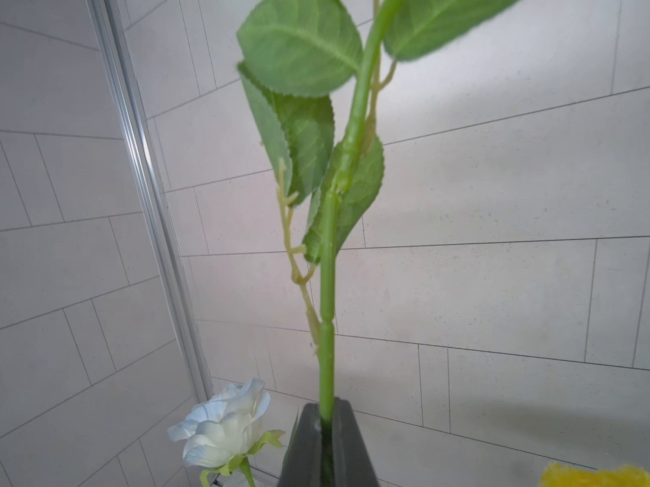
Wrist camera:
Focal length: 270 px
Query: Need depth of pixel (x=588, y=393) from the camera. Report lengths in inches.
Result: The camera is 11.4 in from pixel (x=588, y=393).
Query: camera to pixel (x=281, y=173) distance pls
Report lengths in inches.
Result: I'd estimate 3.8 in.
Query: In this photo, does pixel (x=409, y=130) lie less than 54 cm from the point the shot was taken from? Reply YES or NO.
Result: YES
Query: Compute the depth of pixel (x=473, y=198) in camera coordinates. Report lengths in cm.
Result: Depth: 29.4 cm.
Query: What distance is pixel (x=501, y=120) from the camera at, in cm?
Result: Around 26.7 cm.
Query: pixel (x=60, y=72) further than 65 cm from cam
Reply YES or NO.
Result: NO
